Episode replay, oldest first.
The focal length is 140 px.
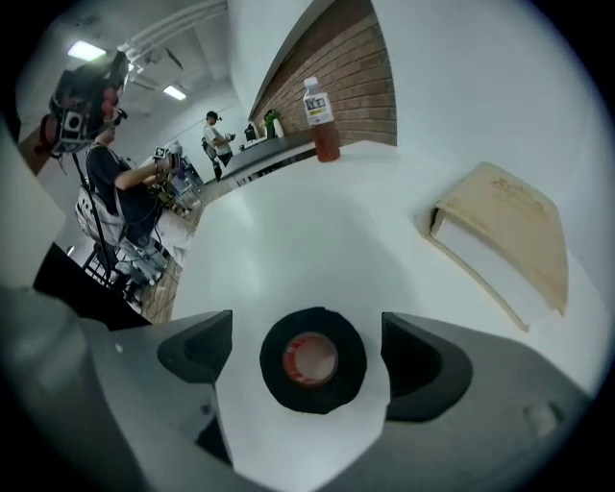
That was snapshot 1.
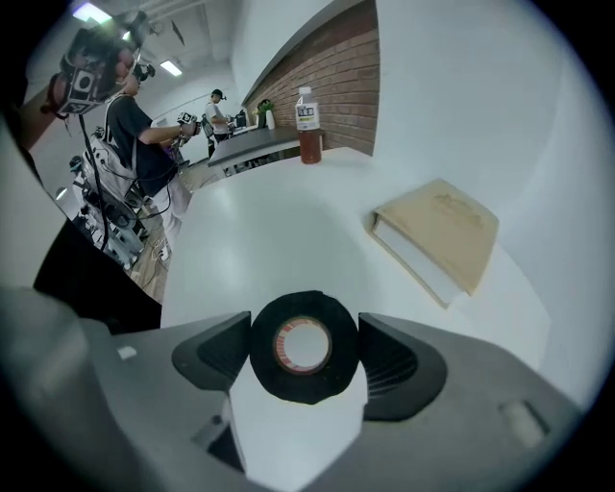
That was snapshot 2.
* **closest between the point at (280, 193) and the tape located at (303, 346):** tape located at (303, 346)
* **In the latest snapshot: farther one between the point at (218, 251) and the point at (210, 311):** point at (218, 251)
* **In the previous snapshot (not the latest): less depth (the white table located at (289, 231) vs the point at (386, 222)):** point at (386, 222)
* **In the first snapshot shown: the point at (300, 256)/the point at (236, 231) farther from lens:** point at (236, 231)
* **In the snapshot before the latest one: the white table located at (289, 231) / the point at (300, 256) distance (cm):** 5.0
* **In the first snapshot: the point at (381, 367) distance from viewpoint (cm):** 8.6
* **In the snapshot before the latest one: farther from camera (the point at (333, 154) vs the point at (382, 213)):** point at (333, 154)
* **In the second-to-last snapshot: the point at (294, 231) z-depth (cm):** 20.6
